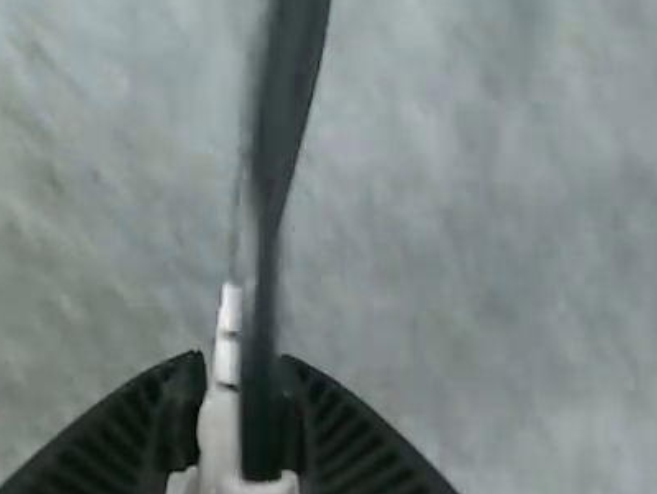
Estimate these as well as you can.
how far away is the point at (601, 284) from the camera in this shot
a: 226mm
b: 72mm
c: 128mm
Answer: a
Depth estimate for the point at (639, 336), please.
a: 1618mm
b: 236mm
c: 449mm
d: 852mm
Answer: b
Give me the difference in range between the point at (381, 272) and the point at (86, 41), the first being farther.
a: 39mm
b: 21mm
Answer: a
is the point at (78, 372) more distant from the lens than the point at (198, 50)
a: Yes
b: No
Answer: a
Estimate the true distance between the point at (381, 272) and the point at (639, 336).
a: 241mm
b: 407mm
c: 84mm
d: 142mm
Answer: c
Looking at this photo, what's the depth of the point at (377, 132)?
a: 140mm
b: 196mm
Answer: b
